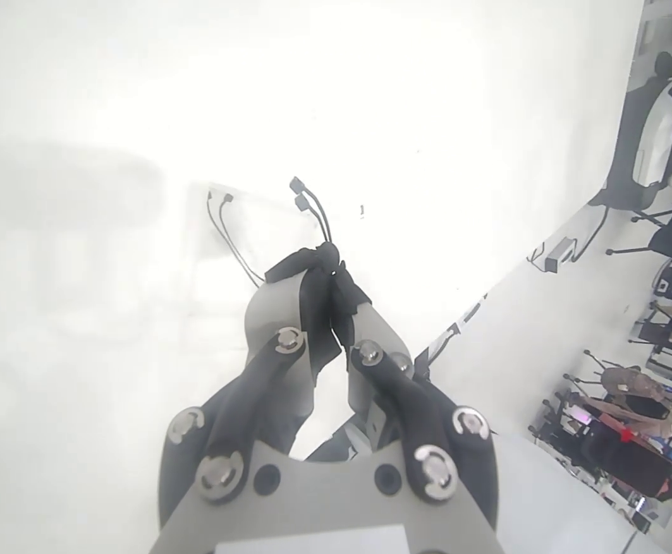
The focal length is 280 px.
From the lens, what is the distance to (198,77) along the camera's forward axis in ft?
0.507

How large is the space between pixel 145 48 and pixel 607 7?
1.693 ft

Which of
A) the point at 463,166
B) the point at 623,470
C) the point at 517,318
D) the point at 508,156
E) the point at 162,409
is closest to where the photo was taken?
the point at 162,409

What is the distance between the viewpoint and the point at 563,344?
9.921 feet

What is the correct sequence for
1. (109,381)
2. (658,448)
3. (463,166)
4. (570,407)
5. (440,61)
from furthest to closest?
(570,407) → (658,448) → (463,166) → (440,61) → (109,381)

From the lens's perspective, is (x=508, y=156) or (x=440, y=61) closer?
(x=440, y=61)

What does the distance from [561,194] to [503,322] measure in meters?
1.872

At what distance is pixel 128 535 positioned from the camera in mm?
213

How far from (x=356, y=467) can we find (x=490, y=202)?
35.8 cm

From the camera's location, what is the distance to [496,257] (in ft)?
1.272

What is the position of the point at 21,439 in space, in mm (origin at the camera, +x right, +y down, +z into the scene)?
(-181, 94, 160)

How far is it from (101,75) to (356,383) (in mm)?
182

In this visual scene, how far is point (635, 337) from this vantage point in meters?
4.231

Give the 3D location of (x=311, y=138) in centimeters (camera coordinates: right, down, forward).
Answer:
(-1.7, -9.7, 19.9)

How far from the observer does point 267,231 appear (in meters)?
0.202

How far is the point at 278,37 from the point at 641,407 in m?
4.406

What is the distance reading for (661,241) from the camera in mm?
2532

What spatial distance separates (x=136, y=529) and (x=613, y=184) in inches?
104.25

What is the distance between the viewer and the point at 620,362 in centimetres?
388.6

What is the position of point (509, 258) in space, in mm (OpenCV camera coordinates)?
(249, -26, 407)

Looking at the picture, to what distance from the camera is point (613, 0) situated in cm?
34.6

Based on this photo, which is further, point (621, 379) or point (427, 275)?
point (621, 379)

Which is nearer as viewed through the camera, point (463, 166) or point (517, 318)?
point (463, 166)
